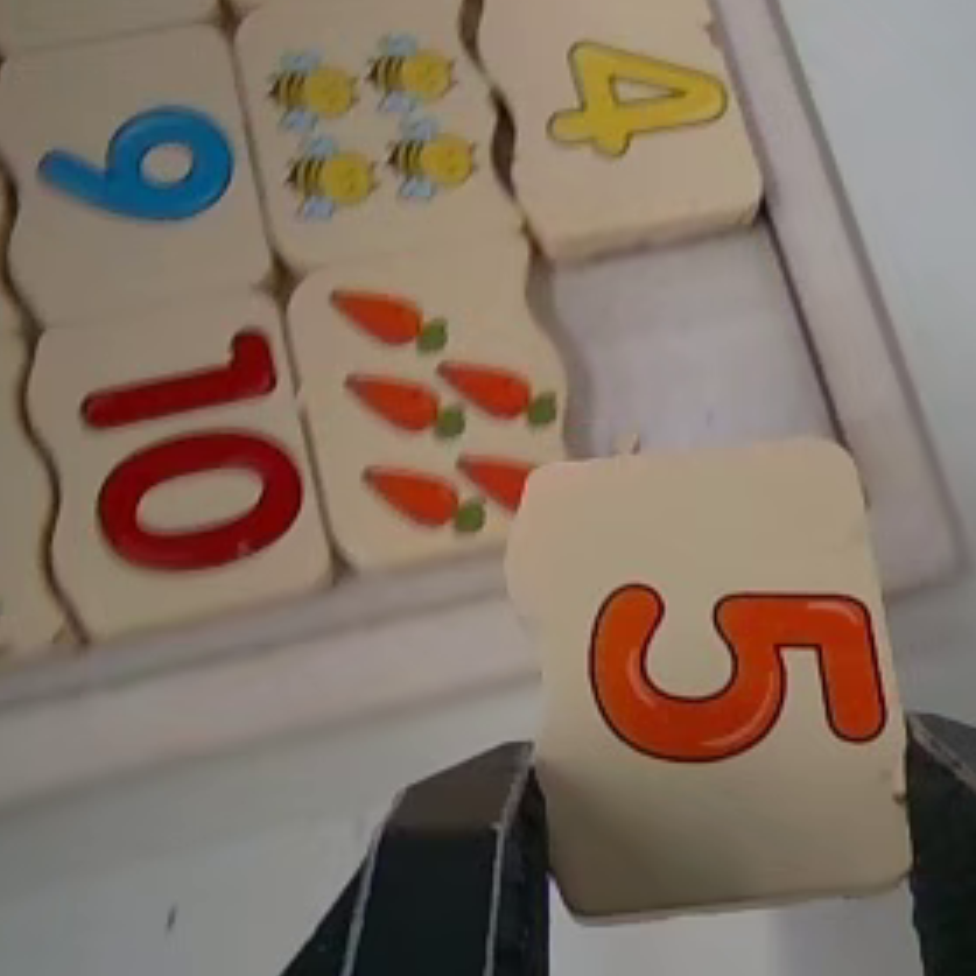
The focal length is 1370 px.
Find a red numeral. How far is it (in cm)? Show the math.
Position in the image: (767, 627)
Edges: (738, 596), (738, 753)
Span in pixels = 753 - 596 = 157 px
Actual span ≈ 1.2 cm
Depth = focal length × actual span / span in pixels = 1370 × 1.2 / 157 = 10.5 cm
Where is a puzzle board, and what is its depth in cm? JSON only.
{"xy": [736, 334], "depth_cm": 15.2}
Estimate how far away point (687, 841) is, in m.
0.098
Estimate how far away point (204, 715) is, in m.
0.140
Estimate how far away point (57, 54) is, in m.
0.155
